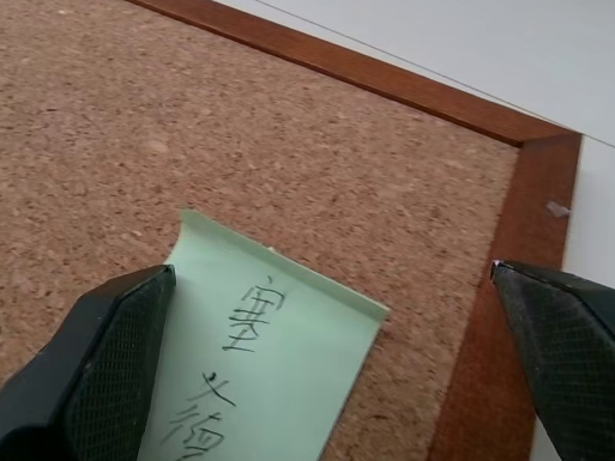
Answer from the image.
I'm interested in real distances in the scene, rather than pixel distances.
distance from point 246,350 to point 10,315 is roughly 0.050 metres
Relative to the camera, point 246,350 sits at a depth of 0.097 metres.
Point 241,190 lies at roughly 0.127 metres from the camera.
